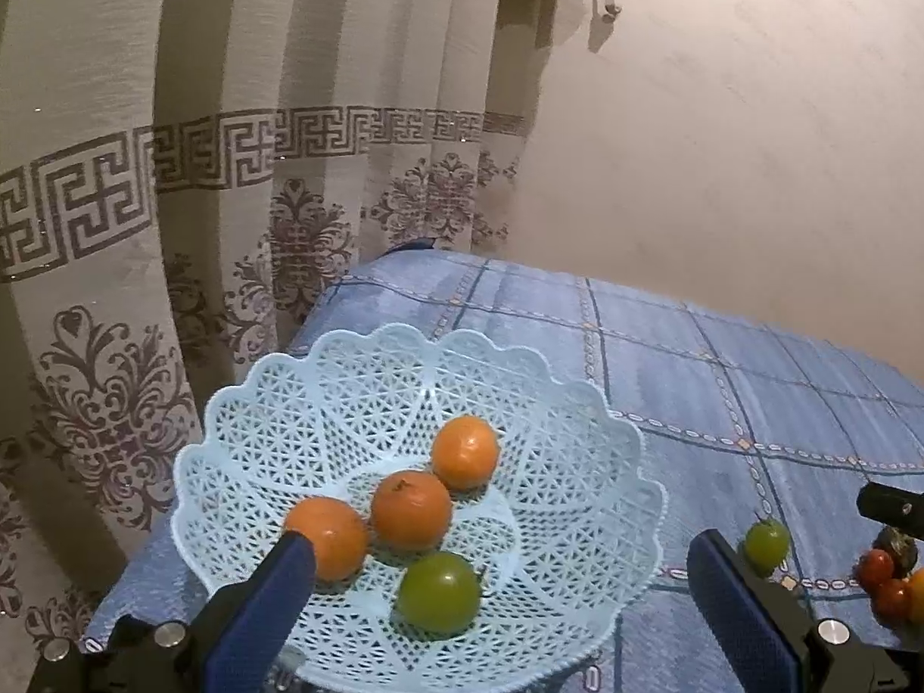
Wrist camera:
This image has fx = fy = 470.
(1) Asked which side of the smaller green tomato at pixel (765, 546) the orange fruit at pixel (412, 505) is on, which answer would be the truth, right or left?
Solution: left
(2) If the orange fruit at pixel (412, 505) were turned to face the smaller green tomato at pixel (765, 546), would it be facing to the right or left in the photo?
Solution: right
